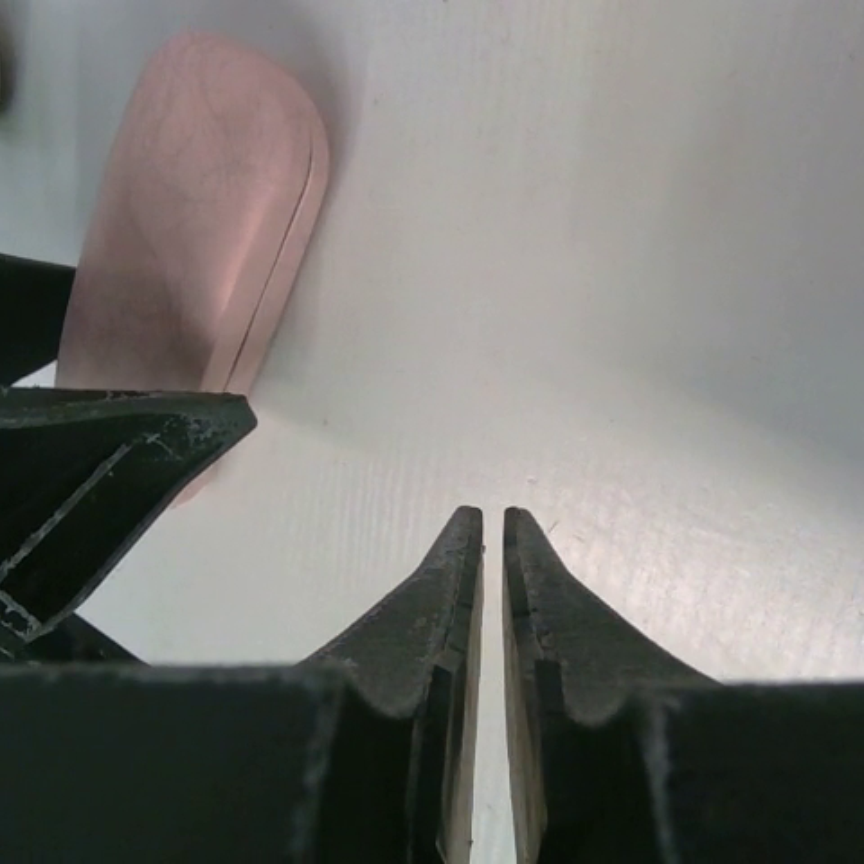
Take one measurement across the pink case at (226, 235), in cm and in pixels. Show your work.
Real size ~ 6.4 cm
Endpoints: (98, 199), (302, 257)
Size in pixels = sqrt((302 - 98)**2 + (257 - 199)**2) = 212 px
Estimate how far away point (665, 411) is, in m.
0.183
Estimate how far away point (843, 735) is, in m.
0.032
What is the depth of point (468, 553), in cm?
11.5
